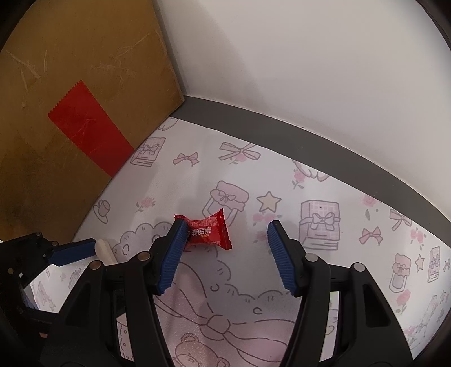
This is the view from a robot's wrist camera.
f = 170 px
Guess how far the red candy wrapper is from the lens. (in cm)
11.6
